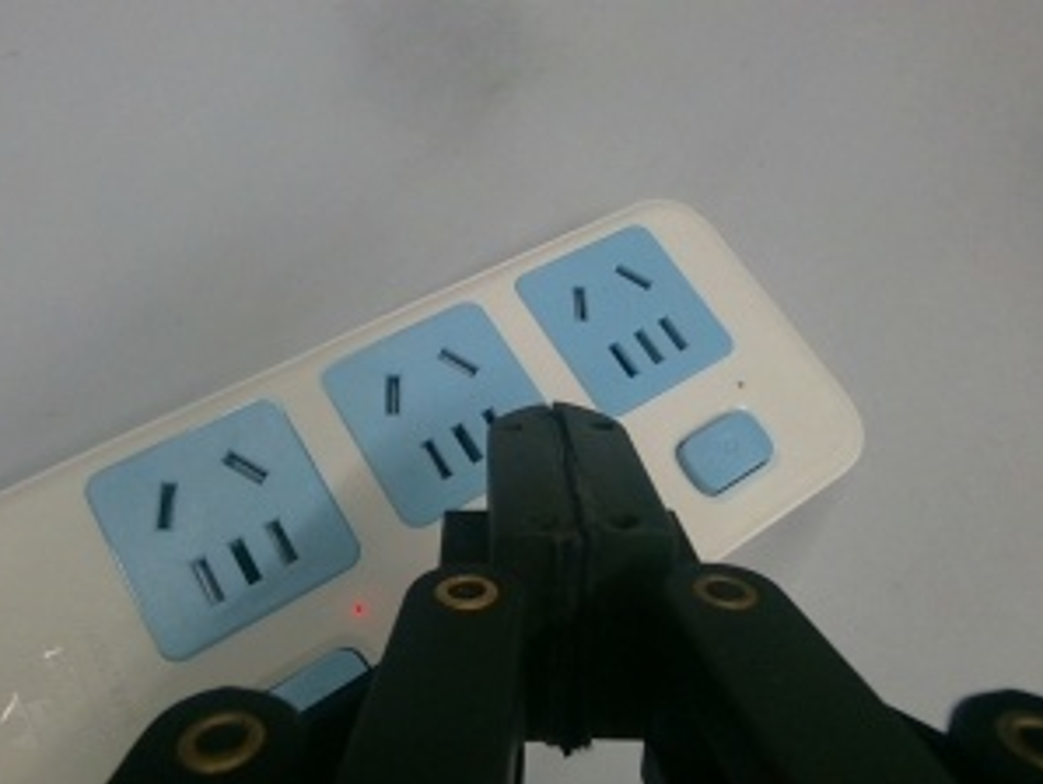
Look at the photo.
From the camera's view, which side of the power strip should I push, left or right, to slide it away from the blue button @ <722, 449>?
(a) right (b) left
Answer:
a
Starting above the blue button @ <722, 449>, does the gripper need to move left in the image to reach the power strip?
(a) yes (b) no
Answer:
a
